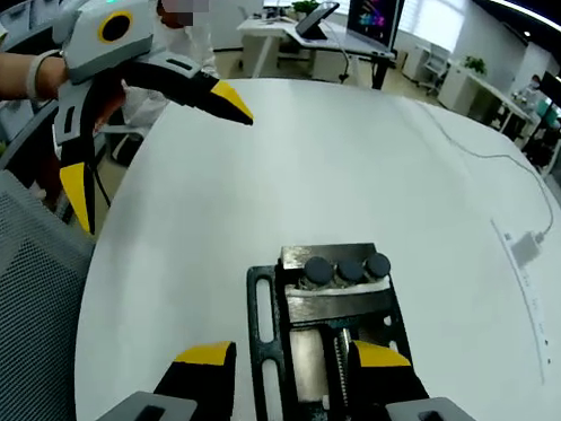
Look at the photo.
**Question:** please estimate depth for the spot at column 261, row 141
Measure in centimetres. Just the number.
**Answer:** 33.1

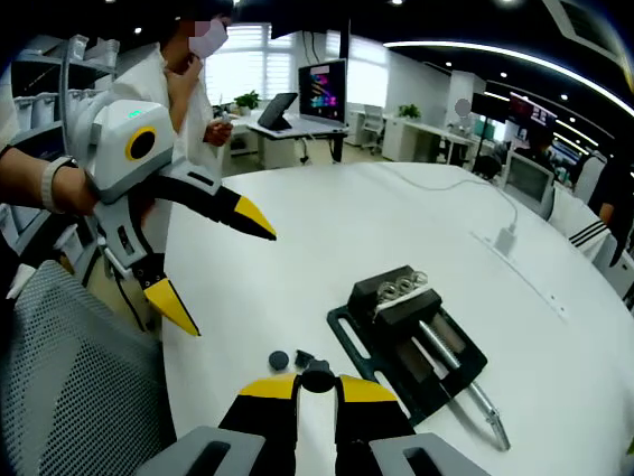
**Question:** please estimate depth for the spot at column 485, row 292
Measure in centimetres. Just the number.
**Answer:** 28.2

